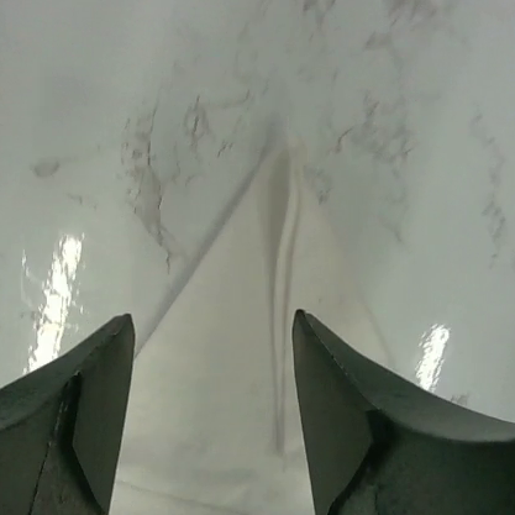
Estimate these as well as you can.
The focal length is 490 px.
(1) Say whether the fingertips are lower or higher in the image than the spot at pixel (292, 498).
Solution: higher
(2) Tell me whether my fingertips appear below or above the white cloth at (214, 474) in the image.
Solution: above
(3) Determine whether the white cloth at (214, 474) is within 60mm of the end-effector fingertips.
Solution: nope
